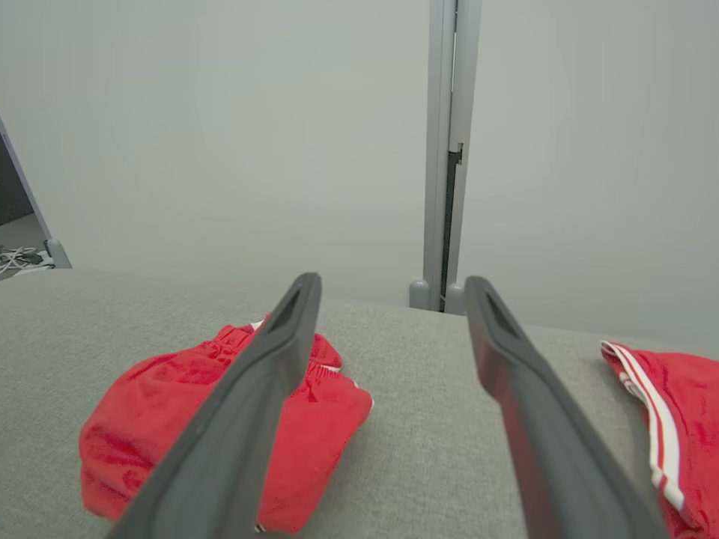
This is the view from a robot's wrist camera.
* **distance from camera to pixel column 346, row 380:** 25.0 cm
* **distance from camera to pixel column 116, row 62:** 70.6 cm
* **distance from camera to the garment at column 166, row 420:** 21.5 cm
* **distance from camera to pixel column 341, row 165:** 65.1 cm
* **distance from camera to pixel column 132, row 326:** 41.6 cm
* **distance from camera to pixel column 4, row 186:** 185.2 cm
* **pixel column 672, row 198 z-depth:** 49.3 cm
